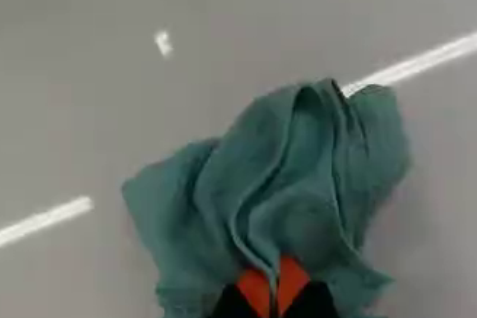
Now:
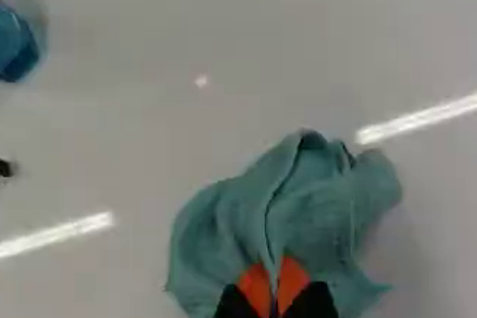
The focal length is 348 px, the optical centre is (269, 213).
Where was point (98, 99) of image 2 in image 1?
out of view
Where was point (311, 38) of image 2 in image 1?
out of view
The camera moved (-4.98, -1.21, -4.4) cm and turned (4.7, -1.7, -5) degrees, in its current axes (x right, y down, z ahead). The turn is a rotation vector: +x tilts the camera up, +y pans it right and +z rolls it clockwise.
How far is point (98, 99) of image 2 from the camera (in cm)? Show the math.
In image 1: out of view, so can't triangulate
Depth ≈ 34.0 cm
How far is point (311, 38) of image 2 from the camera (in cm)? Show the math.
In image 1: out of view, so can't triangulate
Depth ≈ 32.9 cm
